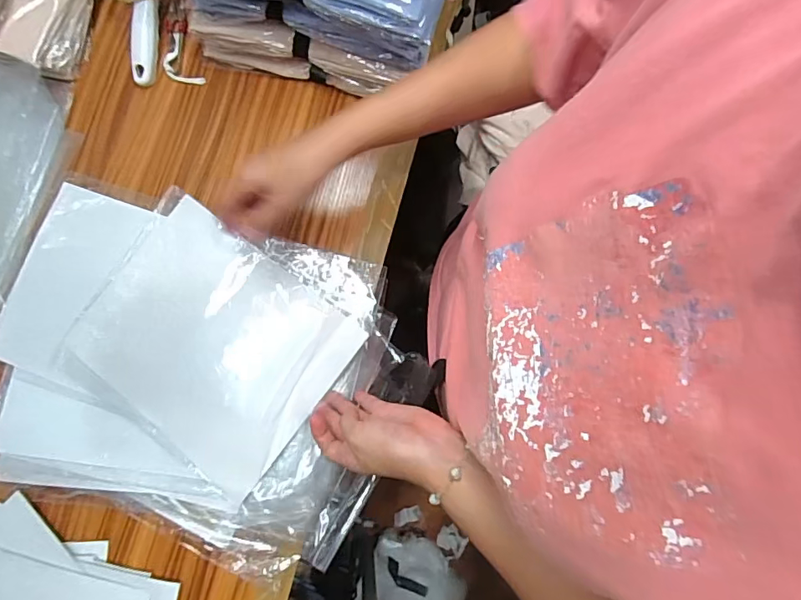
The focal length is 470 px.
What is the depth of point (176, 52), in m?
0.569
